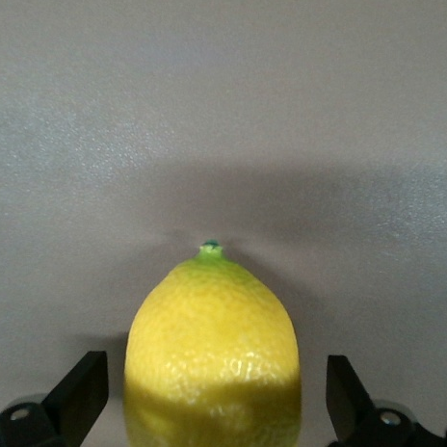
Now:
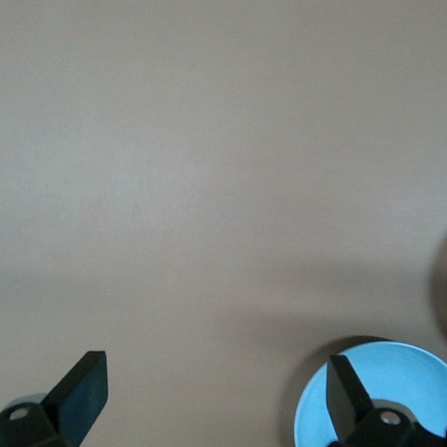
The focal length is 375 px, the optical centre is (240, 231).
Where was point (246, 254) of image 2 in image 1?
out of view
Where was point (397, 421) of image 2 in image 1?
on the gripper
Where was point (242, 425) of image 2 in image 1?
out of view
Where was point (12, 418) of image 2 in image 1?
on the gripper
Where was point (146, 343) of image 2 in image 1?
out of view
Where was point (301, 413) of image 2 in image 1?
out of view
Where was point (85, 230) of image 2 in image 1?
out of view
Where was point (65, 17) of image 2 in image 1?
out of view
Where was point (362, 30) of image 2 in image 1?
out of view
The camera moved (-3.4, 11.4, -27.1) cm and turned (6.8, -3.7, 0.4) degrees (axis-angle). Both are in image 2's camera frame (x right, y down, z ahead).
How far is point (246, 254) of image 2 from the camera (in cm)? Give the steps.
In image 1: out of view, so can't triangulate
Depth by eye: about 42.9 cm
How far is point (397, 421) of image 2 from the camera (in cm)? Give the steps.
In image 1: it moves with the camera, so can't triangulate
Depth by eye: about 10.3 cm
